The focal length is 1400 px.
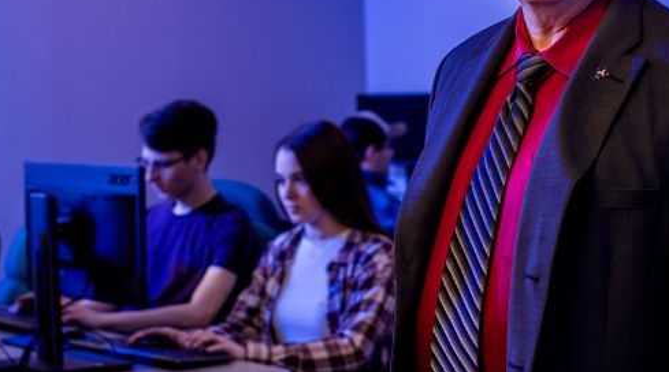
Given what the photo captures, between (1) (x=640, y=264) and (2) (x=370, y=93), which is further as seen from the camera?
(2) (x=370, y=93)

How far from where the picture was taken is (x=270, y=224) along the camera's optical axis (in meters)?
4.67

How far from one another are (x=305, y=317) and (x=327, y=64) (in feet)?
14.4

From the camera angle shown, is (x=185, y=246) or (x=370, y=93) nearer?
(x=185, y=246)

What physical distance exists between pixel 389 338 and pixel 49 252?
33.9 inches

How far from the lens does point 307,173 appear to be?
3693 mm

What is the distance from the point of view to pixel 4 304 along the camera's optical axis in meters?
4.83

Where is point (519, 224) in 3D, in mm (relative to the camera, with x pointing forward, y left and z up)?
(1572, -207, -44)

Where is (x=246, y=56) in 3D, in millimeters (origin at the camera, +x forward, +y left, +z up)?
(7619, 478, 706)

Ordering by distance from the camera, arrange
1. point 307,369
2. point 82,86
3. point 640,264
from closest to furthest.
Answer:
1. point 640,264
2. point 307,369
3. point 82,86

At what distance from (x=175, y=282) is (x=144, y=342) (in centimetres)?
50

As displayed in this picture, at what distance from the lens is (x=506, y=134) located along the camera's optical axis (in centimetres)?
168

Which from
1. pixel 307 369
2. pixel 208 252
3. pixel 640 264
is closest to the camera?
pixel 640 264

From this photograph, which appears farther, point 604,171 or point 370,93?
point 370,93

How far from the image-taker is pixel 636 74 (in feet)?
5.04

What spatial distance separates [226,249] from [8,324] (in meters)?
0.65

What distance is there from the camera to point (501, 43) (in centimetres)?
179

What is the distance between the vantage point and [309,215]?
3720 mm

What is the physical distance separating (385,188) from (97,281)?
9.07 ft

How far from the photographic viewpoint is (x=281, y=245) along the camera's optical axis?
3.88 m

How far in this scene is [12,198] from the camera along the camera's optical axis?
684 cm

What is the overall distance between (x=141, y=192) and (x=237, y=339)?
0.56 metres

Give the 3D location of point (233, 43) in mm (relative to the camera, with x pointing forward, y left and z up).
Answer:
(7562, 549, 775)
